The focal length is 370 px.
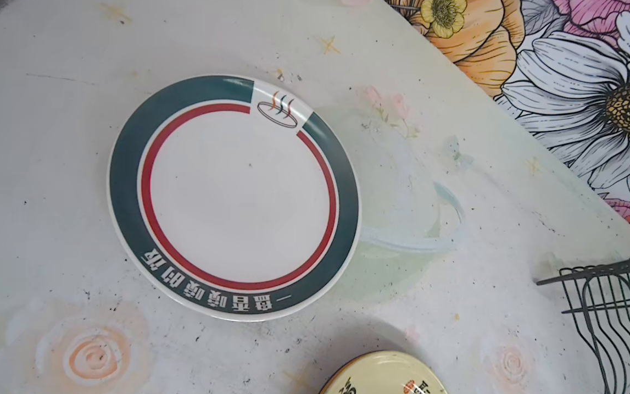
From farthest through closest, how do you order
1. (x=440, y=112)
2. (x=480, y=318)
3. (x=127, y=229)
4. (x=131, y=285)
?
(x=440, y=112) → (x=480, y=318) → (x=131, y=285) → (x=127, y=229)

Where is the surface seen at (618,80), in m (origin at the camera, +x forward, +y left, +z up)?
(0.421, -0.378, 0.136)

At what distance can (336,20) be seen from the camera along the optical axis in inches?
17.37

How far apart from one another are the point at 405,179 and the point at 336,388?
22.0cm

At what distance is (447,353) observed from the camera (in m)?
0.347

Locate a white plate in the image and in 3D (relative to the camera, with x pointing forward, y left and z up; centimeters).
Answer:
(233, 197), at (29.3, 5.9, -0.1)

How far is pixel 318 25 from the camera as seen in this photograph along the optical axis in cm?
42.8

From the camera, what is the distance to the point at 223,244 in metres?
0.277

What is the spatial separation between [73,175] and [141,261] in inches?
3.59

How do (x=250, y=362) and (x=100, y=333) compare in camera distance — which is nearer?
(x=100, y=333)

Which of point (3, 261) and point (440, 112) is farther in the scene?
point (440, 112)

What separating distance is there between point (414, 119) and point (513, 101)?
186mm

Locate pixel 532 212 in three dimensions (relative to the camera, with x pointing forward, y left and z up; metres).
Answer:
(0.465, -0.295, -0.019)

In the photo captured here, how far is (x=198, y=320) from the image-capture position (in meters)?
0.281

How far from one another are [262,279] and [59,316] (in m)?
0.125

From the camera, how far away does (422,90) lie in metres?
0.459

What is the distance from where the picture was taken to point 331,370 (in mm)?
302

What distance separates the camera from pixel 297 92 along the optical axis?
15.18 inches
